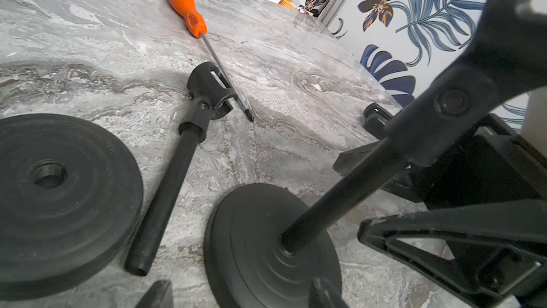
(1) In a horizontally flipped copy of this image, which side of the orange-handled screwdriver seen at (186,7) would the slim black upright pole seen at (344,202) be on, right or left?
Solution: left
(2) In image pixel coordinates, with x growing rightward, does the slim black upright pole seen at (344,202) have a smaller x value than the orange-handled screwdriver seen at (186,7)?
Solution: no
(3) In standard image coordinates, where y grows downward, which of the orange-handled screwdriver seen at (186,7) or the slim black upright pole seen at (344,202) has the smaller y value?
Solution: the orange-handled screwdriver
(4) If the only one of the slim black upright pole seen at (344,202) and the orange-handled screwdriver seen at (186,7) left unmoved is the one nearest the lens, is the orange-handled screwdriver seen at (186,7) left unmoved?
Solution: no
